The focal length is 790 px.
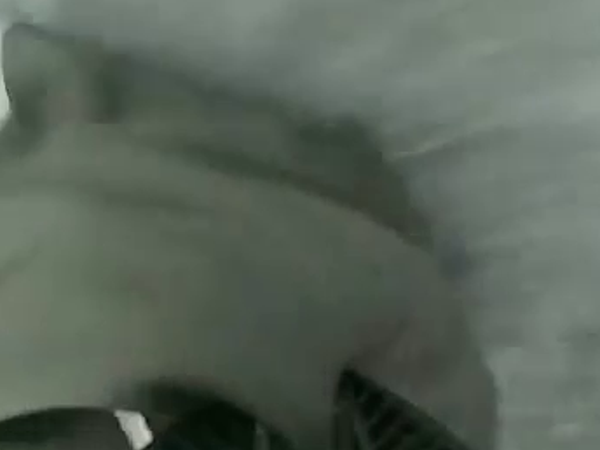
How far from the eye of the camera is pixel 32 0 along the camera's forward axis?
0.774 ft

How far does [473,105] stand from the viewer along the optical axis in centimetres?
22.4

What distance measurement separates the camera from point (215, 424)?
11.5 centimetres

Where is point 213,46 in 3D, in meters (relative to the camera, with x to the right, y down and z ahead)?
(-0.025, -0.051, 0.231)

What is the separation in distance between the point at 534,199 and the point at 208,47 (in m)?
0.104

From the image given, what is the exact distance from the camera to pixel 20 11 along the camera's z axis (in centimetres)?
23.7

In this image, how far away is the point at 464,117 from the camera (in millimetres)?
224

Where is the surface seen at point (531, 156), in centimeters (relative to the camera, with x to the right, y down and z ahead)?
(6.6, -2.0, 22.3)

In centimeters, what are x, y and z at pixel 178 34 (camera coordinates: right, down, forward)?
(-3.5, -5.5, 23.2)

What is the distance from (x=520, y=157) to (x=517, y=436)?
8.5cm

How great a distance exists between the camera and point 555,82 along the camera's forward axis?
220 mm

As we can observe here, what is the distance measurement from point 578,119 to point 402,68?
52 millimetres

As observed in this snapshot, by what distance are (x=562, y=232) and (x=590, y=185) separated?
0.015m

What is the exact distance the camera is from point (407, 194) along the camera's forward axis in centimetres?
22.9

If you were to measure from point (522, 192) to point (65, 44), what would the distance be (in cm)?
13.7

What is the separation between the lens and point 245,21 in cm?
22.9

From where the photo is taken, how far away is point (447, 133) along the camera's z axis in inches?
8.88

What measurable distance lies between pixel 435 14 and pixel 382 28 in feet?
0.049
